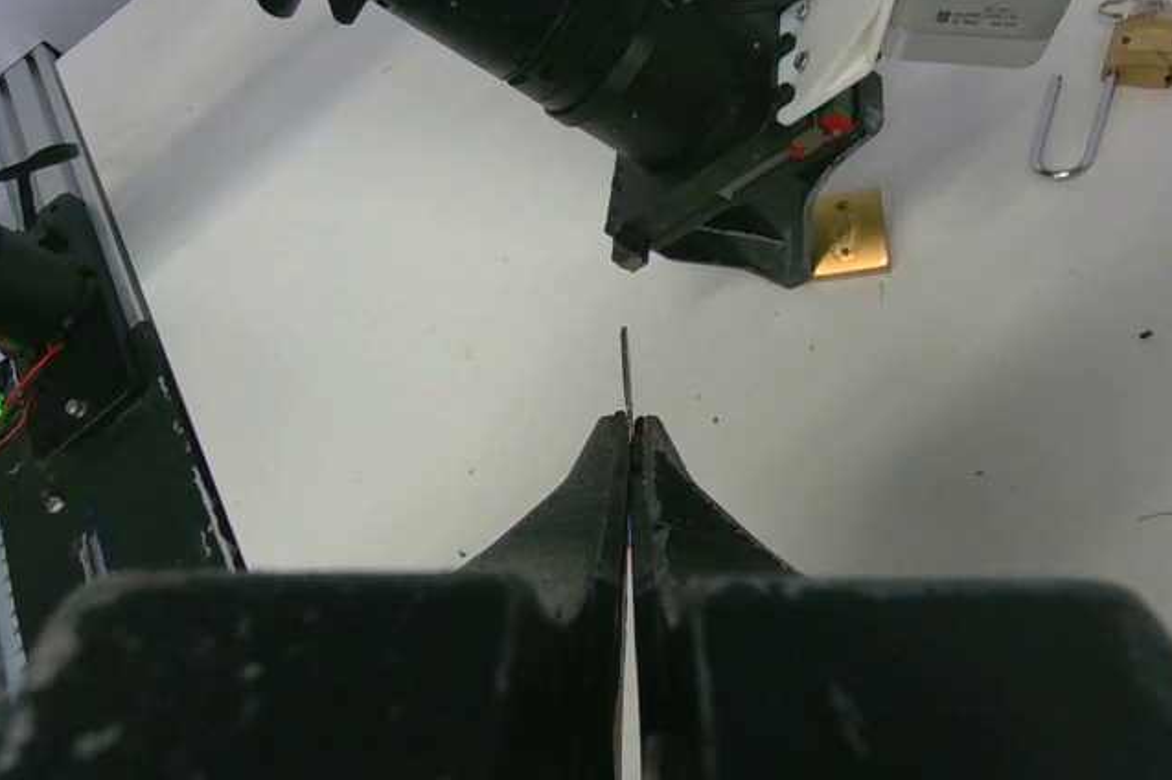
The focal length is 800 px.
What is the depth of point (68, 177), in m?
0.551
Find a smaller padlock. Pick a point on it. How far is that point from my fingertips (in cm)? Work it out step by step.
Where the fingertips would meet: at (629, 431), depth ≈ 15.0 cm
Smaller padlock: at (1149, 45), depth ≈ 32.6 cm
Ahead = object depth − fingertip depth = 32.6 − 15.0 = 17.6 cm
Right of the fingertips ≈ 21.3 cm
Down from the fingertips ≈ -13.9 cm
Distance = √(ahead² + right² + down²) = √(17.6² + 21.3² + (-13.9)²) = 30.9 cm
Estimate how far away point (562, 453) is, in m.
0.346
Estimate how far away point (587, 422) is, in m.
0.348
